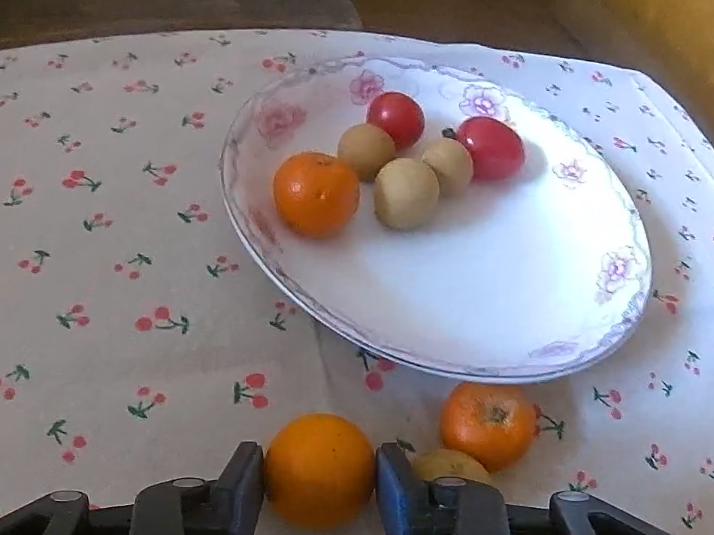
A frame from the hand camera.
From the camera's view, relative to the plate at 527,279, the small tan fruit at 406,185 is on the left.
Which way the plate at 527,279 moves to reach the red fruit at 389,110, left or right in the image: left.
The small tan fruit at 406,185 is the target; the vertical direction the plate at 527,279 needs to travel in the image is up.
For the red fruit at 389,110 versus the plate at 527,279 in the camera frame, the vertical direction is up.
